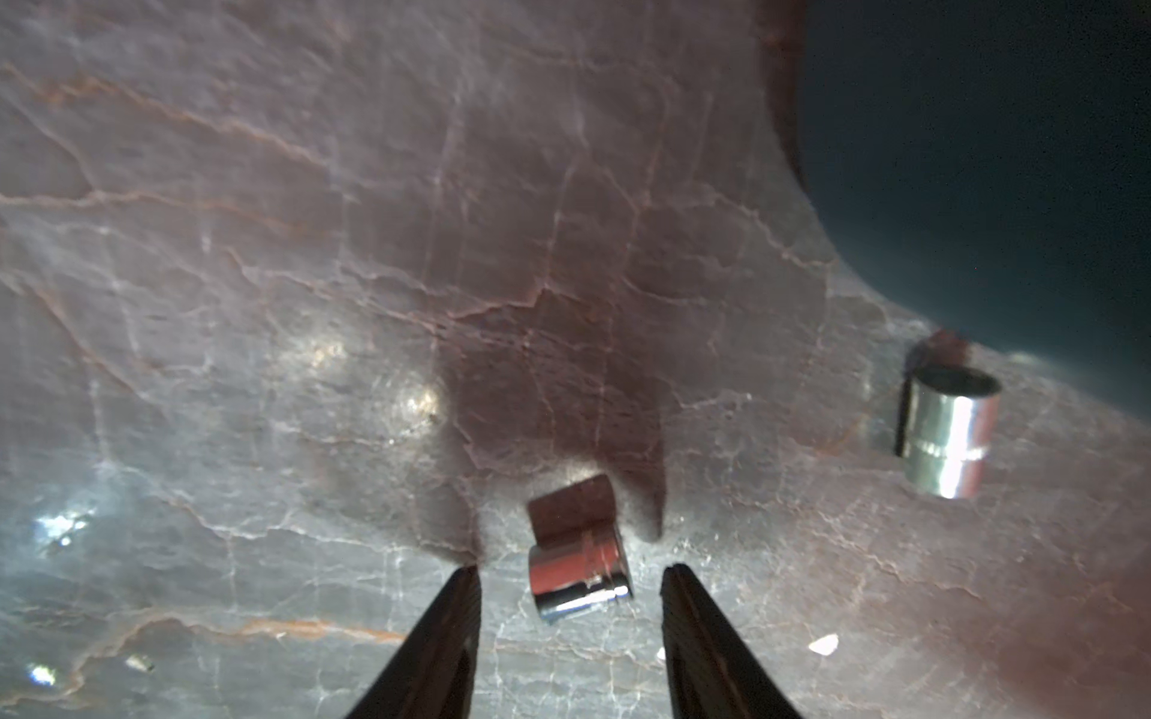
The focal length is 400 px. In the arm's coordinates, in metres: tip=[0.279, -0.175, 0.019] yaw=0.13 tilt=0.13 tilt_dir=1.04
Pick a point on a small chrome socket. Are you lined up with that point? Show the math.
Small chrome socket: pixel (579, 564)
Going straight down, the gripper lands at: (570, 586)
Offset right in the picture: about 0.002 m
Offset up in the picture: about 0.008 m
Picture right, in the arm's axes = (cos(yaw), sin(yaw)) = (cos(0.13), sin(0.13)) = (0.992, 0.130)
Picture up, in the arm's axes = (-sin(yaw), cos(yaw)) = (-0.130, 0.992)
Move = offset right * picture right + offset up * picture up = 0.002 * (0.992, 0.130) + 0.008 * (-0.130, 0.992) = (0.001, 0.008) m
Target = tip + move = (0.279, -0.175) + (0.001, 0.008) = (0.280, -0.167) m
Length of the move = sqrt(0.001^2 + 0.008^2) = 0.008 m
Lined up (within 0.02 m)? 0.008 < 0.02, so yes
